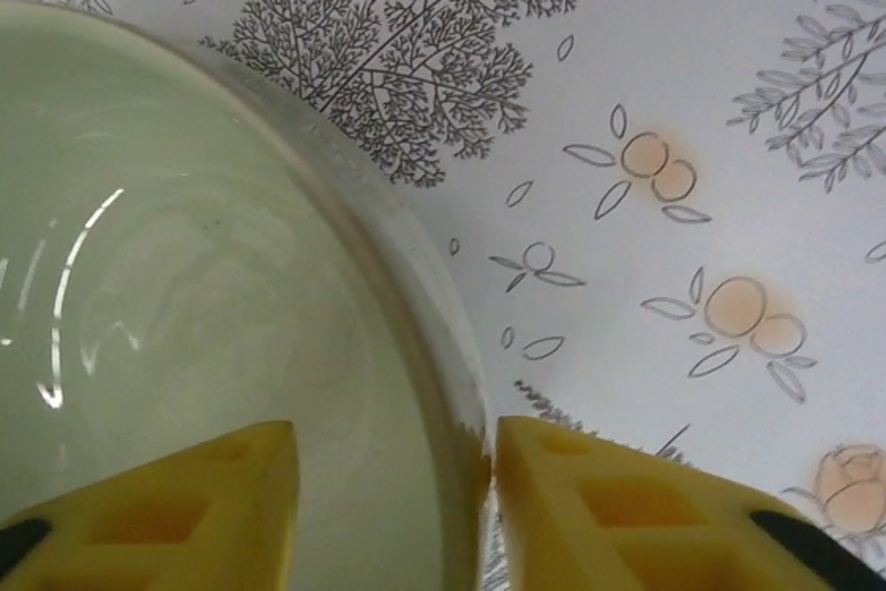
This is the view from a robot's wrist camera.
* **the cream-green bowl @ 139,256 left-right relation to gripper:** Left.
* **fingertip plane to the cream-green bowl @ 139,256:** 6.9 centimeters.
